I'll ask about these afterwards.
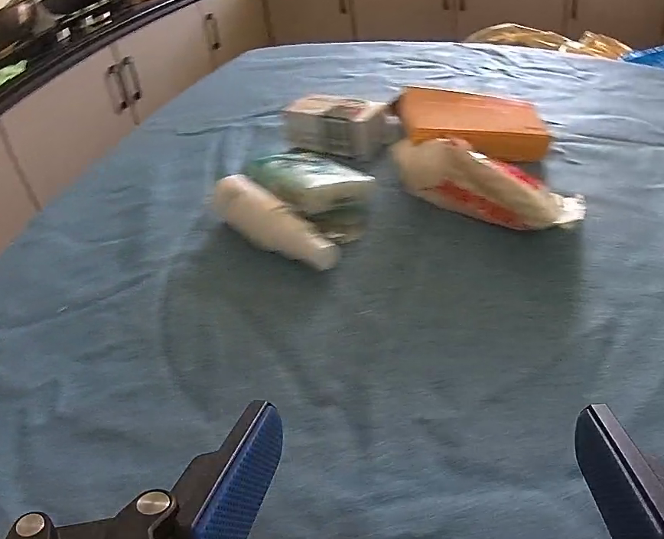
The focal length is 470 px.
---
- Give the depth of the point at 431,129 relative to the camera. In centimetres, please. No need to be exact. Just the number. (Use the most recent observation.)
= 29
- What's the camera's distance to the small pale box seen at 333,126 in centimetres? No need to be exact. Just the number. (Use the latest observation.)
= 34
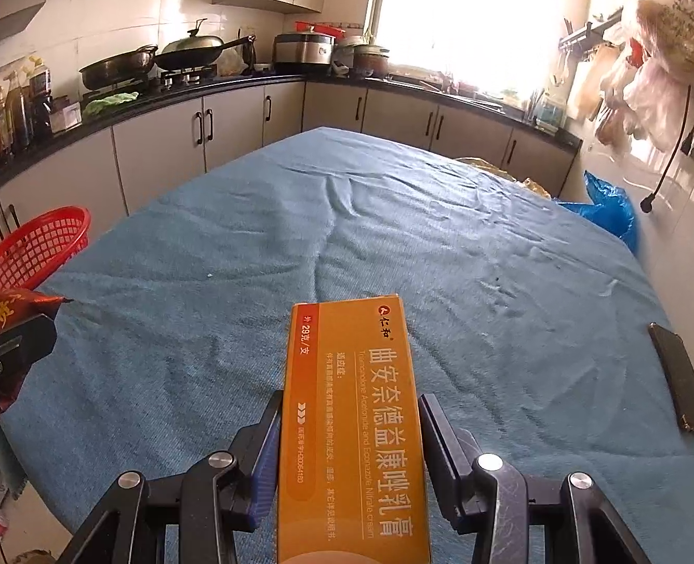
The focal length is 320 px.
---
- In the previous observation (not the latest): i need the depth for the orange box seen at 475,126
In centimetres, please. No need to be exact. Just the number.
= 30
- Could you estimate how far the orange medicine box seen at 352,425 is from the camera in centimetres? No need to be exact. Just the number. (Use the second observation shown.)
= 9
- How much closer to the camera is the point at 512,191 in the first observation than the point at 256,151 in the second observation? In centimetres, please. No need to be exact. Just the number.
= 22
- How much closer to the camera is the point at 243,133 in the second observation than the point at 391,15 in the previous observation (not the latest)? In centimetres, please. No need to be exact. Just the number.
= 21
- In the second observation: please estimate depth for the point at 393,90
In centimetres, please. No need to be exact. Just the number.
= 138
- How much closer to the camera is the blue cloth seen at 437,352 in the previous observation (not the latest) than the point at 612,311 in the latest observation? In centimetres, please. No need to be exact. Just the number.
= 7
